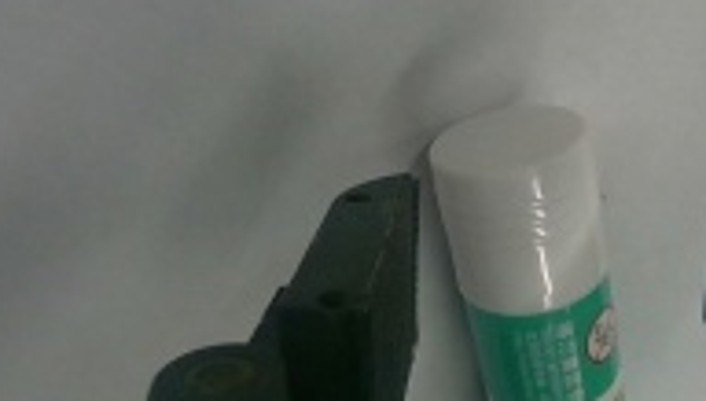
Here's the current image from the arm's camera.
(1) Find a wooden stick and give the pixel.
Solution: can't see any wooden stick
(2) Please report the distance between the lens and the spot at (343,178). Answer in mm.
Solution: 135 mm
(3) Using depth, how far is the spot at (42,31) from the green-and-white glue stick at (523,196)? Answer in mm.
Solution: 71 mm
